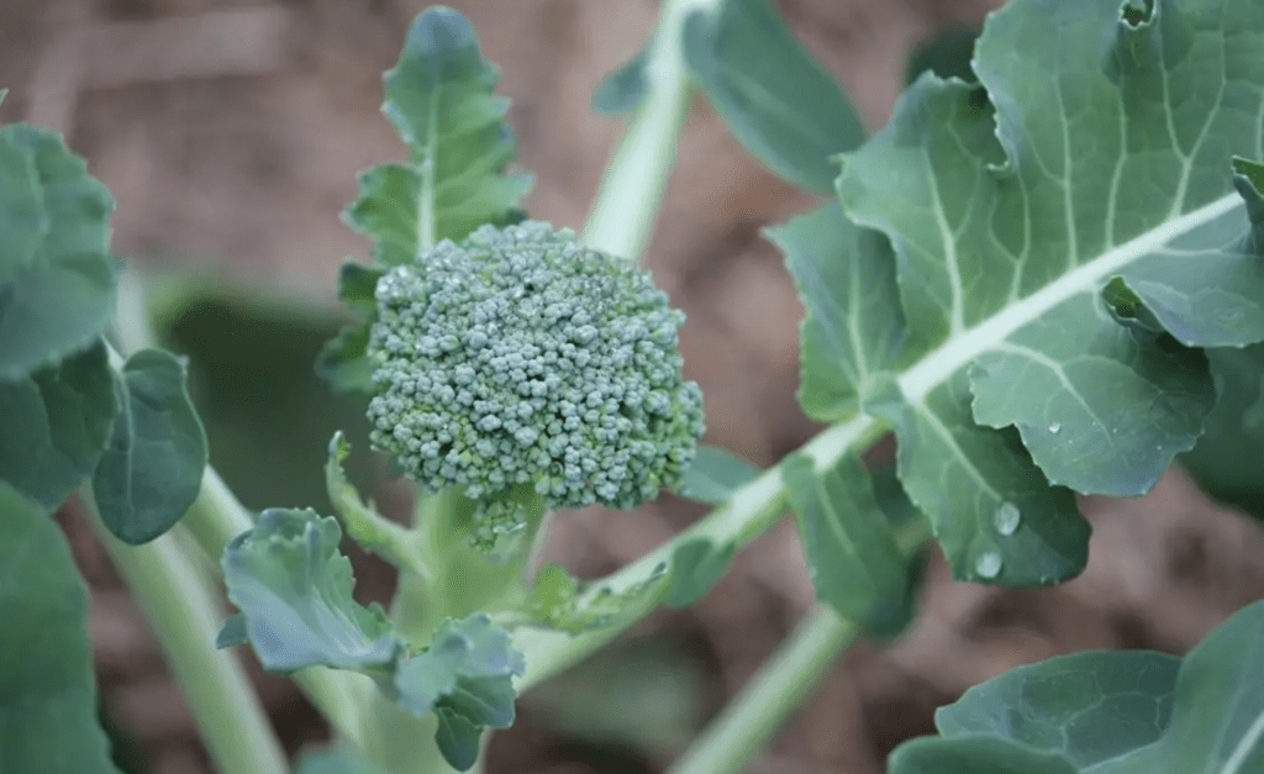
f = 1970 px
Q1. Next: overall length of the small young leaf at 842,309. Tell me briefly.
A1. 5.0 cm end to end.

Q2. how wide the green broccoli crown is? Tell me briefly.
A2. That'd be about 7.3 cm.

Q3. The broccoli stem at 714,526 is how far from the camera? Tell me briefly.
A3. The depth is 46.0 cm.

